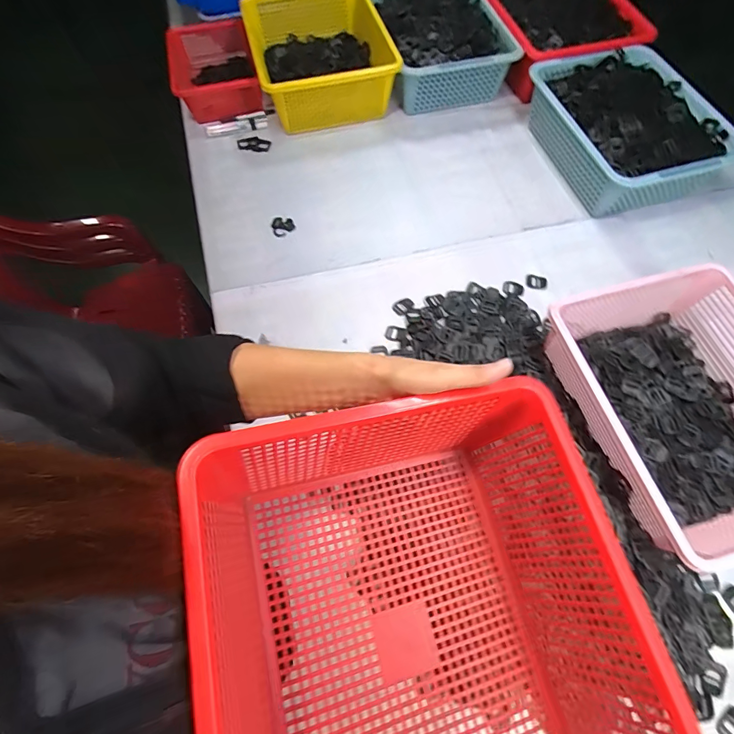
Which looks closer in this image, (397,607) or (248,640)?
(248,640)

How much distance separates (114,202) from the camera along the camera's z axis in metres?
1.026

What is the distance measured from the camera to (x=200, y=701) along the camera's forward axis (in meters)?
0.225

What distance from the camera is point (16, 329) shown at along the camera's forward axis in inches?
8.78

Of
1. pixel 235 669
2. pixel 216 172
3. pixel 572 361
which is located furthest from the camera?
pixel 216 172

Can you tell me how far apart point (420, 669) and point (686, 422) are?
560 mm

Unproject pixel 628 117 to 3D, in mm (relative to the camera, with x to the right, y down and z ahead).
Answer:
(546, -521, 835)

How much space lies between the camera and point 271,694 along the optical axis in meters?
0.326

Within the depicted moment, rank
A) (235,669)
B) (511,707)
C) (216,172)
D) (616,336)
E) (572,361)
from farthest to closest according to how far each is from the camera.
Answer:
(216,172) → (616,336) → (572,361) → (511,707) → (235,669)

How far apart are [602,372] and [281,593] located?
599mm

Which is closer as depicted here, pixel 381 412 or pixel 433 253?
pixel 381 412

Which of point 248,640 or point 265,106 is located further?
point 265,106

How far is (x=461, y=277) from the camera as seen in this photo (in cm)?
76.7

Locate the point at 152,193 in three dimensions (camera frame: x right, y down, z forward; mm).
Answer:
(-543, -440, 1014)

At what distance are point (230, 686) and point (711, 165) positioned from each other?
105.5 cm

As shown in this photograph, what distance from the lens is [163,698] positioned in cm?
20.2

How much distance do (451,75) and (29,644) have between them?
1174mm

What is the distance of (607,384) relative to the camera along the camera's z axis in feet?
2.169

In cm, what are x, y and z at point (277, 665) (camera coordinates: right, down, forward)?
(-7.6, 25.3, 33.9)

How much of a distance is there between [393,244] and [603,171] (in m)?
0.437

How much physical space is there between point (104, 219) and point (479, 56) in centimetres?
101.1

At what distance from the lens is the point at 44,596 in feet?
0.535

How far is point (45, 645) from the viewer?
162mm
